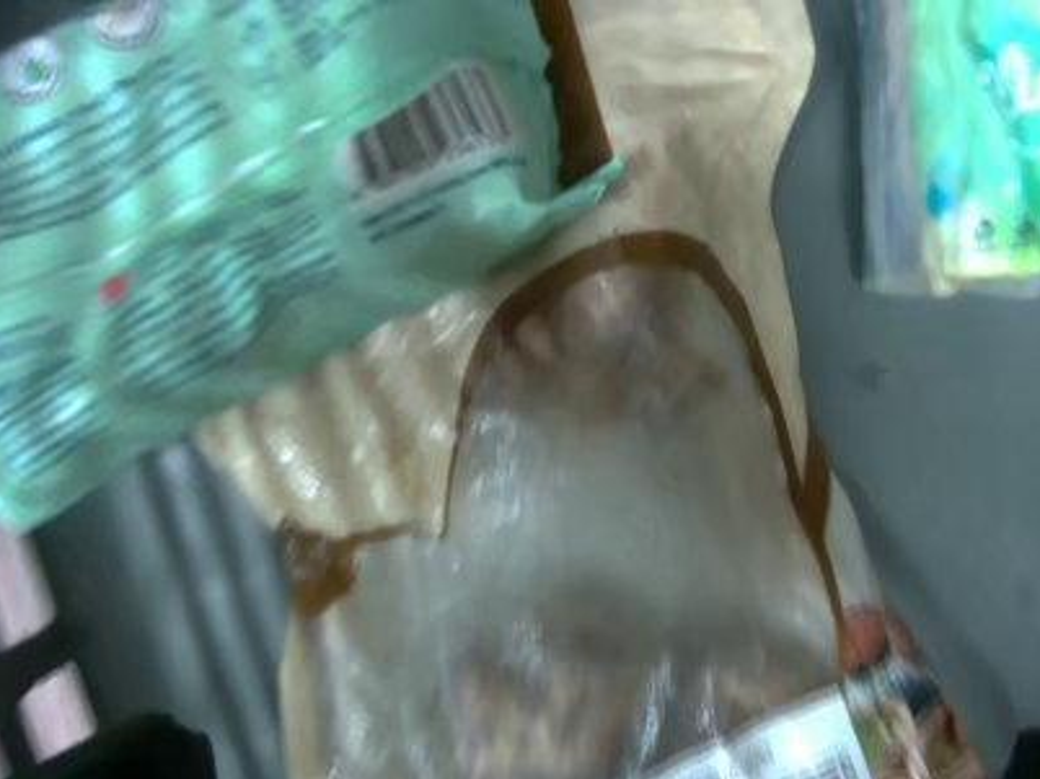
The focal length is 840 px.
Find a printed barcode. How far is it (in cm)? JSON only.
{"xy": [454, 125], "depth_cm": 12.5}
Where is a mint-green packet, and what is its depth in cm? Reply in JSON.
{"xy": [1018, 151], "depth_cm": 14.5}
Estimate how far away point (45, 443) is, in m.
0.135
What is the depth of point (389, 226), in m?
0.128
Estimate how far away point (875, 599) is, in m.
0.174
